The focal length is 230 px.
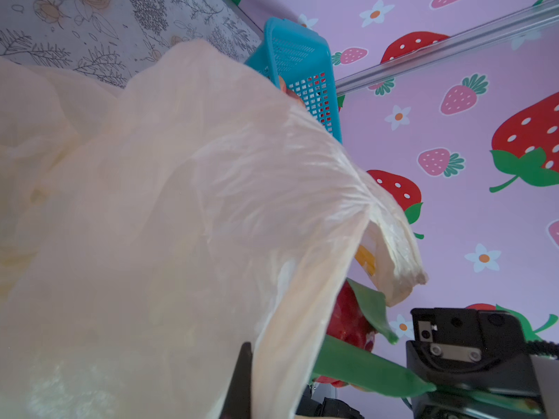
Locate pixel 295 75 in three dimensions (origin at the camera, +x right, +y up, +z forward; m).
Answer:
(0.031, 0.274, 0.536)

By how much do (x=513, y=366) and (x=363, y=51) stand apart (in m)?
0.677

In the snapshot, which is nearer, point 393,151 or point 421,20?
point 421,20

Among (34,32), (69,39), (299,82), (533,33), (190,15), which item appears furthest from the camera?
(533,33)

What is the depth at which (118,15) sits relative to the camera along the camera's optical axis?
0.248 m

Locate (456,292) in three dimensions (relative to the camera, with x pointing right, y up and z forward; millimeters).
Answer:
(442, -199, 635)

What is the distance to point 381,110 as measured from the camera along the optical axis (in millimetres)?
729

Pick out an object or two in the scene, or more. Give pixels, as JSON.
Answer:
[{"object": "big fruit", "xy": [350, 323]}]

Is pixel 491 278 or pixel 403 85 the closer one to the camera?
pixel 491 278

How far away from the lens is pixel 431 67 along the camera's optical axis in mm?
670

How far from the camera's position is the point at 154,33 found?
284 millimetres

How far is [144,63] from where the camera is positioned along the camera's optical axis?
27.1 cm

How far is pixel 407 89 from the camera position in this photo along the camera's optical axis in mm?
696

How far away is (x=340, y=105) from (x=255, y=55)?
0.515 m

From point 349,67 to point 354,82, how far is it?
0.175 feet

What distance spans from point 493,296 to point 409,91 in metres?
0.521

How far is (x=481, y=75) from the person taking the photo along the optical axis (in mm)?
621

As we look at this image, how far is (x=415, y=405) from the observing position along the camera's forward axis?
160 millimetres
